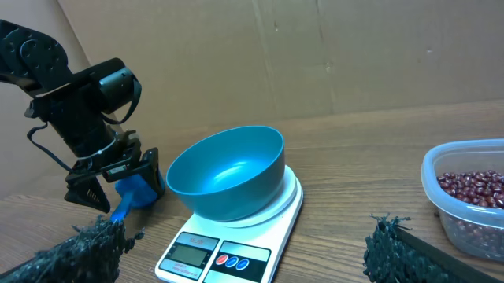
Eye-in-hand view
1. Given a maximum fingertip travel of 0.1 m, is the scale at (219, 251) within reach of the gripper? Yes or no?
No.
2. Is the gripper positioned left of the round deep blue plastic bowl at (224, 174)? Yes or no?
No.
